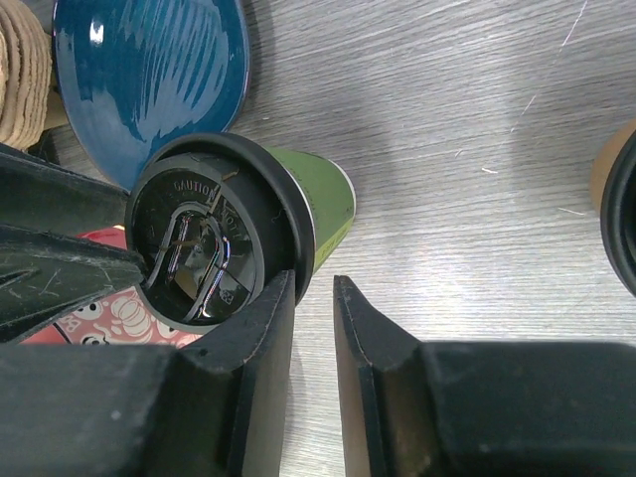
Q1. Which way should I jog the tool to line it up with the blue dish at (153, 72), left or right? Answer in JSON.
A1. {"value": "left"}

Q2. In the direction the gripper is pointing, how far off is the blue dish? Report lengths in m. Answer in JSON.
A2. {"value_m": 0.178}

